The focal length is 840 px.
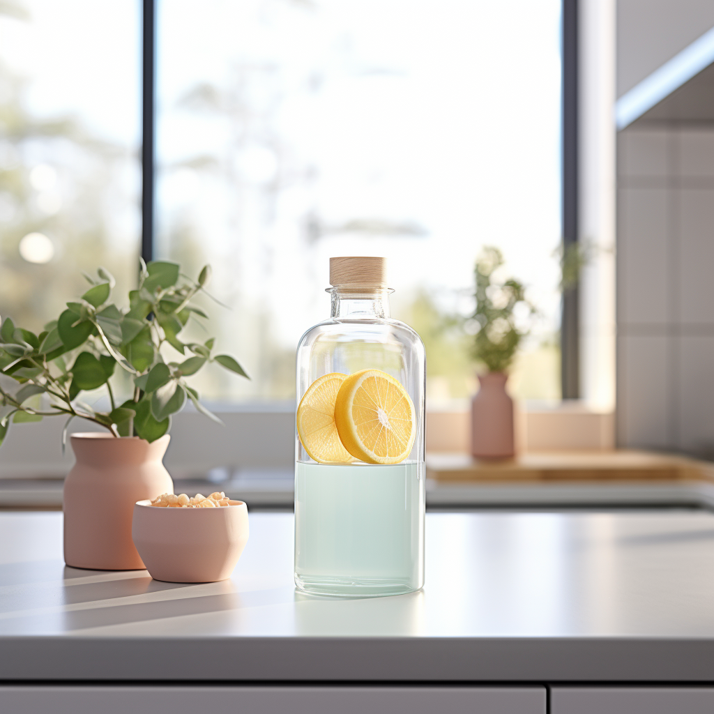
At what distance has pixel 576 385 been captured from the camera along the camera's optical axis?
112 inches

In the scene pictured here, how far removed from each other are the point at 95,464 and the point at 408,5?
251 centimetres

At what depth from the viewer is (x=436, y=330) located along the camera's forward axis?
8.68 ft

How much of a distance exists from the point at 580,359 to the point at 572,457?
580 millimetres

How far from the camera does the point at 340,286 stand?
672mm

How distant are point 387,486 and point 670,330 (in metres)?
2.20

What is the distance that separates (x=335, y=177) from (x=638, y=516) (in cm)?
194

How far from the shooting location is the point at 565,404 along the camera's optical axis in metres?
2.82

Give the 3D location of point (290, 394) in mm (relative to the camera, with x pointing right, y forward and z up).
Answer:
(-224, 2820, -126)

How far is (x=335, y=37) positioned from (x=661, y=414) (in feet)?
5.41

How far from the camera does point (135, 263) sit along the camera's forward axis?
2.79 meters

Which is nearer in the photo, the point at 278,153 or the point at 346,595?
the point at 346,595

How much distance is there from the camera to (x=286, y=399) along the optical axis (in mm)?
2816

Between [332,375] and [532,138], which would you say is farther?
[532,138]

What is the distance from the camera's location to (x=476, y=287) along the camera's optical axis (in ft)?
8.16

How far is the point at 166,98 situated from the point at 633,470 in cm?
190

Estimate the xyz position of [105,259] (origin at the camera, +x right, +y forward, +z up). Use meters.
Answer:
(-0.83, 2.76, 0.32)

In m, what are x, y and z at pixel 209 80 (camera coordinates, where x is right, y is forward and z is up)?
(-0.50, 2.82, 0.93)

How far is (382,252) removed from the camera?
9.24 feet

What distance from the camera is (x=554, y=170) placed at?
9.48 ft

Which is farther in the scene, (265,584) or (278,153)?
(278,153)
